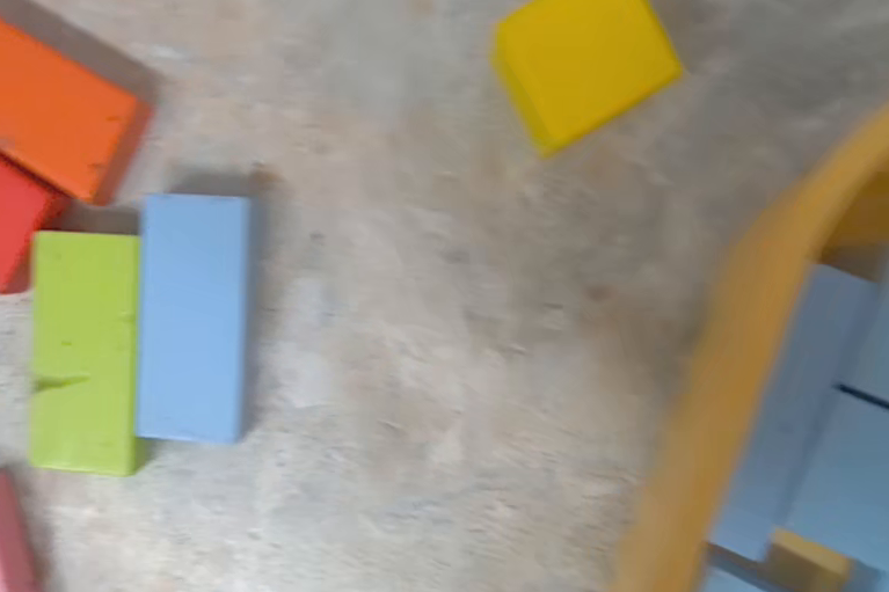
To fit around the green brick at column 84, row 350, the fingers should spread 2.9 cm.
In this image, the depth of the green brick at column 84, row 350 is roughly 20.9 cm.
